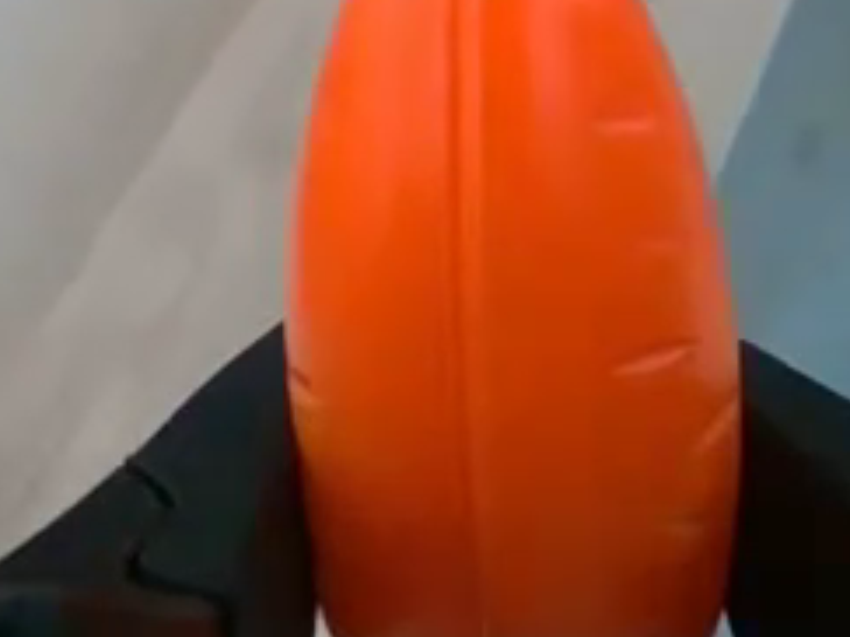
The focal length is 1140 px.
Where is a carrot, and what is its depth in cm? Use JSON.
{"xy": [508, 327], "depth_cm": 7.1}
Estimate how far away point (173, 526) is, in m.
0.07
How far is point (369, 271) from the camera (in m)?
0.07
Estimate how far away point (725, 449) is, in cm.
8.0
